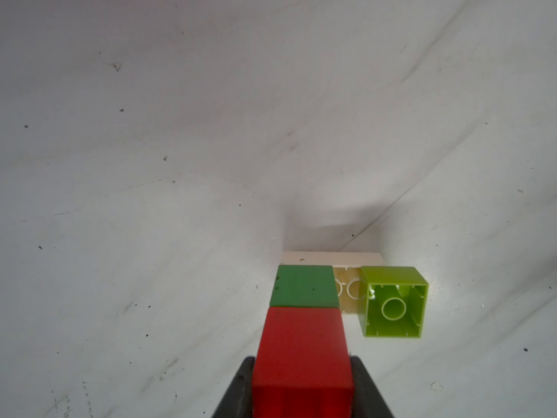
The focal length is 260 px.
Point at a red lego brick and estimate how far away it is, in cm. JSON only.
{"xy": [303, 378], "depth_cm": 7.3}
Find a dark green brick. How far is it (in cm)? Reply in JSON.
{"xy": [295, 293], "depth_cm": 11.2}
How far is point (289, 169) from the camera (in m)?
0.16
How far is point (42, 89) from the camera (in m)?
0.15
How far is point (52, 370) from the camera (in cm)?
20.2
